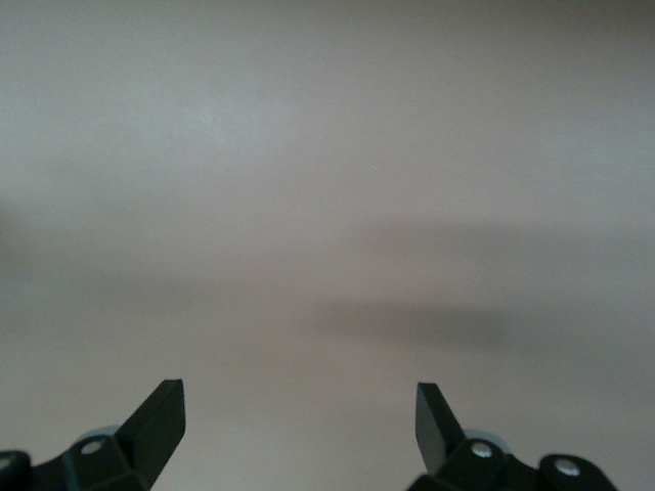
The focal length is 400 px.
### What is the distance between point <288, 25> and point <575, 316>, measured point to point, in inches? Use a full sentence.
The distance of point <288, 25> from point <575, 316> is about 14.9 inches.

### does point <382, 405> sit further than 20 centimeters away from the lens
yes

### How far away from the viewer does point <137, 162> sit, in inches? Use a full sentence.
Relative to the camera, point <137, 162> sits at a depth of 15.1 inches.

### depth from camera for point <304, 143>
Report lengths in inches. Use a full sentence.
The distance between the lens and point <304, 143> is 14.5 inches.

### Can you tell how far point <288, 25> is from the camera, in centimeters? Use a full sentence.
Point <288, 25> is at a depth of 34.9 centimeters.

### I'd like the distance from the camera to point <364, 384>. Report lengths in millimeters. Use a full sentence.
The estimated depth of point <364, 384> from the camera is 407 millimeters.

